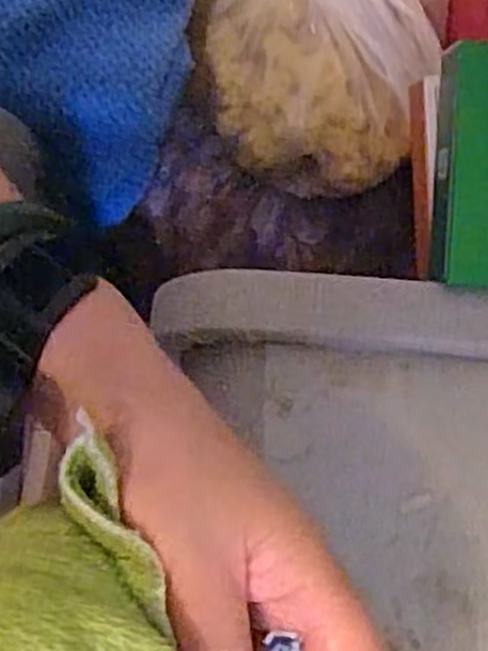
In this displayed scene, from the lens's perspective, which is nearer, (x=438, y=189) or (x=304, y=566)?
(x=304, y=566)

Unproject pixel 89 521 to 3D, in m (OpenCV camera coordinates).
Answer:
(-0.049, 0.061, 0.272)

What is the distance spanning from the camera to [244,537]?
0.907 feet

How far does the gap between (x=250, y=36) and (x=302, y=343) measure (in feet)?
0.870

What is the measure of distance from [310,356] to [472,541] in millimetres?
100

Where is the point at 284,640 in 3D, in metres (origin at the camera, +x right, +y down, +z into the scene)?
(0.012, 0.098, 0.282)

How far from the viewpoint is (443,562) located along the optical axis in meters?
0.364

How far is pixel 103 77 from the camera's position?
1.668 feet

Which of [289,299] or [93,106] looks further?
[93,106]

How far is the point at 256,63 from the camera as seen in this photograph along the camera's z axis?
1.806ft

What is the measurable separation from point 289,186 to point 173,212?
0.097 meters

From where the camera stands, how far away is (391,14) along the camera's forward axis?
50.5 cm

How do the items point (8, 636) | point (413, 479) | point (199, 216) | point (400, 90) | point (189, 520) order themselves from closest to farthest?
point (8, 636)
point (189, 520)
point (413, 479)
point (400, 90)
point (199, 216)

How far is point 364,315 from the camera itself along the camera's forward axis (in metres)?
0.382

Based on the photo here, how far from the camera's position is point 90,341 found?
0.310 meters

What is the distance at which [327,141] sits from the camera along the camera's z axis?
1.753 feet

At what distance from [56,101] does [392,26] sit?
21.8 cm

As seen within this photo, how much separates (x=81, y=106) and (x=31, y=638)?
0.358m

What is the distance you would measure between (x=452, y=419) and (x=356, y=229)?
0.769 ft

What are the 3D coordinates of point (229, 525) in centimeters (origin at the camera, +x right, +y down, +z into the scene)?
(-0.5, 6.2, 27.6)

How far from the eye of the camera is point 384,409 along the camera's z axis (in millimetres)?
383

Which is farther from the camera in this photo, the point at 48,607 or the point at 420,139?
the point at 420,139

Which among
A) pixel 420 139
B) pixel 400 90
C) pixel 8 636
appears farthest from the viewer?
pixel 400 90
